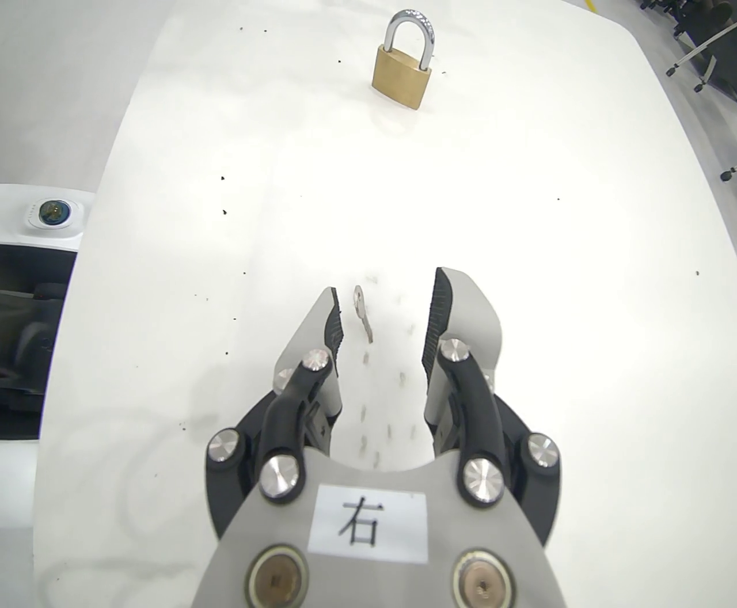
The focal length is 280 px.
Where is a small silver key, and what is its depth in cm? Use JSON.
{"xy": [361, 312], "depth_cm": 17.2}
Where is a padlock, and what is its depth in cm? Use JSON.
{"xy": [406, 72], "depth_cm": 20.7}
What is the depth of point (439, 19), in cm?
28.1
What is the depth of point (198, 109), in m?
0.20
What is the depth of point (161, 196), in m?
0.18
